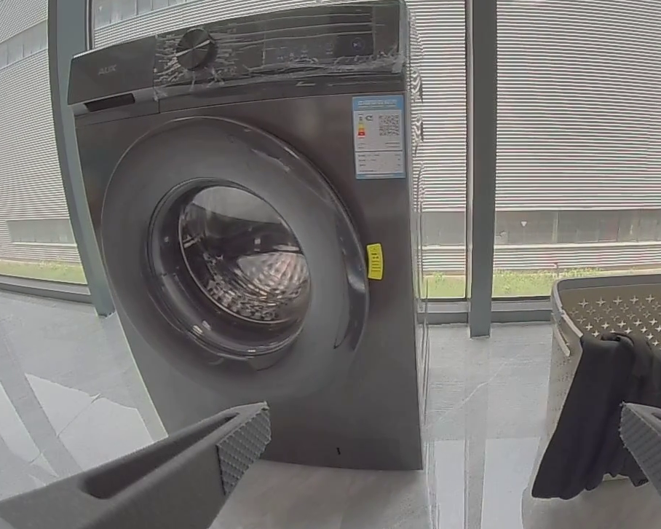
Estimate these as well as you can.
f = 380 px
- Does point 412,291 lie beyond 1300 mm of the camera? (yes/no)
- no
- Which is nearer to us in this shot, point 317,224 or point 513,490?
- Of the two, point 317,224 and point 513,490, the one nearest the camera is point 317,224.
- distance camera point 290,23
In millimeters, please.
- The distance from the camera to point 290,23 comes out to 443 mm.
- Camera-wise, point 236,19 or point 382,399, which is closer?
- Comparing how far point 236,19 and point 382,399 are from the camera, the nearer is point 236,19.
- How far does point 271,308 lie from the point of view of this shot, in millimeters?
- Point 271,308 appears at a camera distance of 701 mm.
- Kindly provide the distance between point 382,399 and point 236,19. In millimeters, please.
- The straight-line distance between point 382,399 and point 236,19 is 633 mm.
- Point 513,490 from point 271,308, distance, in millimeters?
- The segment joining point 513,490 and point 271,308 has a length of 573 mm.
